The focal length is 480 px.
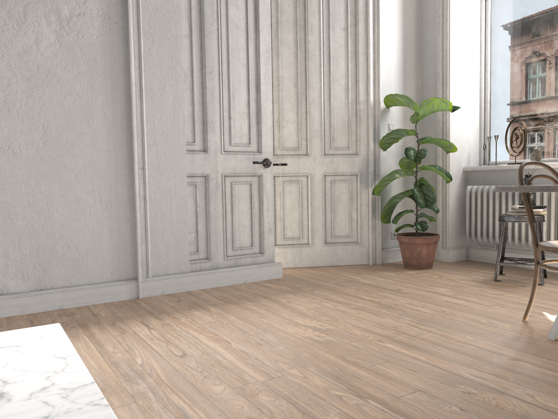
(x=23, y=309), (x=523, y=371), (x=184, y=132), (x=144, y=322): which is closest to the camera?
(x=523, y=371)

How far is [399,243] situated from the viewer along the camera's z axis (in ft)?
14.9

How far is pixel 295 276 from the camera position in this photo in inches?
166

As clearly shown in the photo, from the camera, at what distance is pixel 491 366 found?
2.11m

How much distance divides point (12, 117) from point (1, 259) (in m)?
0.91

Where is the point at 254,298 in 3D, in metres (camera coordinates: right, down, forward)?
(-0.17, 0.60, 3.45)

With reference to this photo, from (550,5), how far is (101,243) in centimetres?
434

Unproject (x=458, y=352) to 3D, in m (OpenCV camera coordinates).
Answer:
(0.85, 0.66, 2.29)

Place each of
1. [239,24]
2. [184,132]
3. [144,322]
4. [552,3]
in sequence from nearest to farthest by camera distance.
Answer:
[144,322] < [184,132] < [239,24] < [552,3]

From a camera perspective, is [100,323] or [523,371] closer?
[523,371]

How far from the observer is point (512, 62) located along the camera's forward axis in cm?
468

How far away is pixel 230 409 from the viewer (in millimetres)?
1752

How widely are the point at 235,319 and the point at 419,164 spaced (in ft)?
8.73

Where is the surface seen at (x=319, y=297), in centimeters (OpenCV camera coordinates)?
(29, 59, 345)

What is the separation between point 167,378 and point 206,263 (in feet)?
5.97

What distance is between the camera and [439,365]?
6.99 ft

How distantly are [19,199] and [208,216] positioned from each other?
52.6 inches

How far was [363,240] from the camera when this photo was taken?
4723 mm

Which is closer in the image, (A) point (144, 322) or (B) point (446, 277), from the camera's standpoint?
(A) point (144, 322)

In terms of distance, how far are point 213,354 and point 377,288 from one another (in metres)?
1.74

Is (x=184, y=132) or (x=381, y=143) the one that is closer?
(x=184, y=132)

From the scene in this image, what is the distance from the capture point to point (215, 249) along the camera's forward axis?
12.7 feet

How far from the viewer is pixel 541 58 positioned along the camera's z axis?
4436mm
